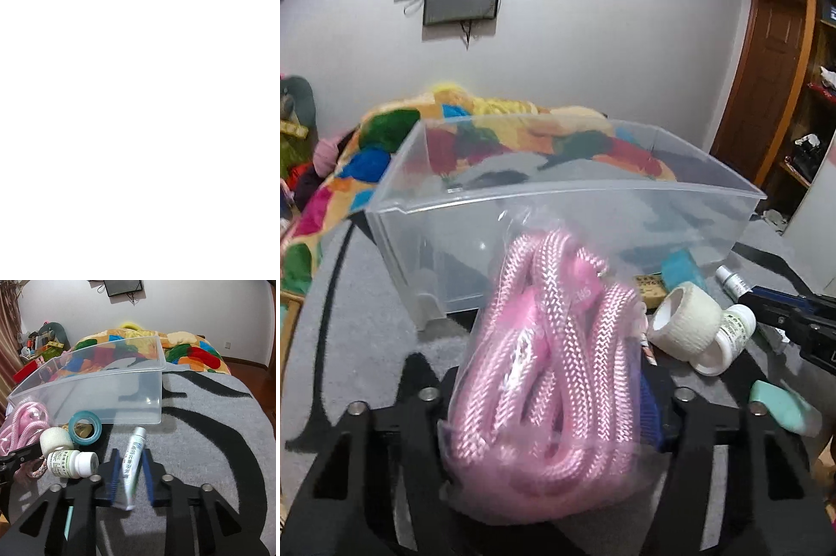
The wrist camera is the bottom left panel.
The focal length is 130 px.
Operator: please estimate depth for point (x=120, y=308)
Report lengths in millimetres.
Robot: approx. 1128mm
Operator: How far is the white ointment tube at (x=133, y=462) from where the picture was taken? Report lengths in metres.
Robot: approx. 0.111m
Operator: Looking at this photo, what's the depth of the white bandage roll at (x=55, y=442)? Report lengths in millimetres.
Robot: approx. 109mm
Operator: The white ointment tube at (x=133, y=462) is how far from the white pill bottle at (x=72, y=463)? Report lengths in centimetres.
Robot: approx. 5.4cm
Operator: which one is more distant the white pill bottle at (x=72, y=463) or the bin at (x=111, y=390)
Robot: the bin
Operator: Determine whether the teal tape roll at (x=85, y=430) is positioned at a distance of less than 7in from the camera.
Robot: yes
